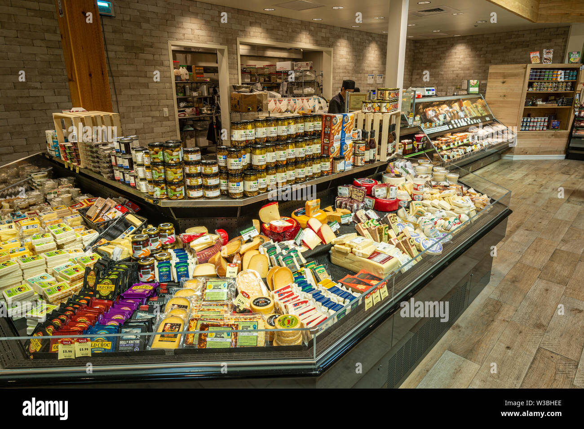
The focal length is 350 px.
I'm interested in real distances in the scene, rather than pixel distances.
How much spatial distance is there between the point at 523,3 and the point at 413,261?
29.9 feet

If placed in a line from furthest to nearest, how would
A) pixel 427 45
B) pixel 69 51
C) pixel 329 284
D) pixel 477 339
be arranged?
1. pixel 427 45
2. pixel 69 51
3. pixel 477 339
4. pixel 329 284

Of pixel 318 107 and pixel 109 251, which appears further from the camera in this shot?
pixel 318 107

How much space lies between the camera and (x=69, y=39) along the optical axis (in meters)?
3.92

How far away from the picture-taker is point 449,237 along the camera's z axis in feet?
8.95

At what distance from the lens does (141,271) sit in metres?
2.21

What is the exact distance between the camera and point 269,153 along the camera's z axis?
2.48 metres

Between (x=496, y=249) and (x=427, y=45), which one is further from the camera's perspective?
(x=427, y=45)

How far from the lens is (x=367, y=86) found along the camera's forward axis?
11680 millimetres

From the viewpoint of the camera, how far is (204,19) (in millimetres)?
7023

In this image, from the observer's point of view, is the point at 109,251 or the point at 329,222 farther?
the point at 329,222

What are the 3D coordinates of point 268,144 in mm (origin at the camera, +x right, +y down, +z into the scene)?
(-167, -494, 2471)

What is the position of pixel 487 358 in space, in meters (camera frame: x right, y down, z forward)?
(1.50, 1.10, 2.67)

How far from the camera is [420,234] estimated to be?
2867 millimetres

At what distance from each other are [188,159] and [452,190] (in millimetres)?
2775

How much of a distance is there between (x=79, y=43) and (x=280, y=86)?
19.6 ft

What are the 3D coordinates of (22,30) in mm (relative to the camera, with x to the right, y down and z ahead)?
(-4044, -2754, 5223)

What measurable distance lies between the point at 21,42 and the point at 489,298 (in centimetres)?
716

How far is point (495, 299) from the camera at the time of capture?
343 centimetres

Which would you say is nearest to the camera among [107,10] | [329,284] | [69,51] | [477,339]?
[329,284]

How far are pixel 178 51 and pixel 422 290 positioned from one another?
8.16 meters

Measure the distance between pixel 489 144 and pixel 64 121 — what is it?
8376 mm
